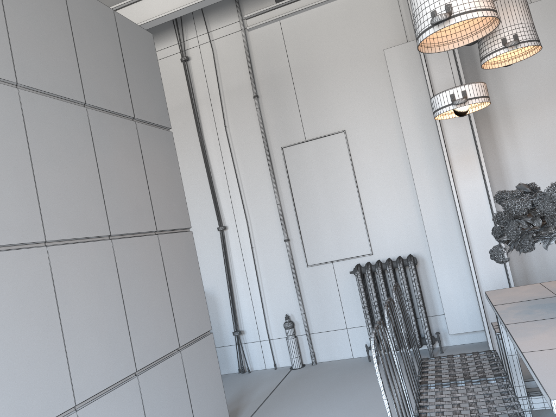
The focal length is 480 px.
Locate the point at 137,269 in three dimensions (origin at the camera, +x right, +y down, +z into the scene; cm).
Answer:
(-89, 39, 306)

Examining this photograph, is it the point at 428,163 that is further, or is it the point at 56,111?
the point at 428,163

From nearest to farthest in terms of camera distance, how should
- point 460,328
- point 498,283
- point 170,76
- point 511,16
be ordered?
point 511,16 < point 498,283 < point 460,328 < point 170,76

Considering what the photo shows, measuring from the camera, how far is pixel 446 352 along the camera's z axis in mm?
4573

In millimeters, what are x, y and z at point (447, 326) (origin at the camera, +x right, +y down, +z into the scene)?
(1675, 1164, 4770)

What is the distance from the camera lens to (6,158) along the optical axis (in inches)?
90.0

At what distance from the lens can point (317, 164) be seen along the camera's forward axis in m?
5.15

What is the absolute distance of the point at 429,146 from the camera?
4.65 m

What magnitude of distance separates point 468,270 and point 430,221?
22.4 inches

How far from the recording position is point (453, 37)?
8.86 feet

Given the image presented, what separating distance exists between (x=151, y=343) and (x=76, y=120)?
1432mm

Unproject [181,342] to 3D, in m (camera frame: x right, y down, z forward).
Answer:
(-0.67, 0.93, 3.35)

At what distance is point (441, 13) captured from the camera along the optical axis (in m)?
2.36

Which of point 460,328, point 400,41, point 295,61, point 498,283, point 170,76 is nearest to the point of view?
point 498,283

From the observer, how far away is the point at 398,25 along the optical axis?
4.89 meters

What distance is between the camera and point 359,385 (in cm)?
417

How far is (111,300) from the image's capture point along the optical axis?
9.07 ft

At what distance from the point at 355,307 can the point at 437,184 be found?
4.98 ft

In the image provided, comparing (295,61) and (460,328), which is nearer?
(460,328)

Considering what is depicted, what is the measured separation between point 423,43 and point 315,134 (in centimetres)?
254

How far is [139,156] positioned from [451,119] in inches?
103

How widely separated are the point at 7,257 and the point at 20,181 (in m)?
0.39
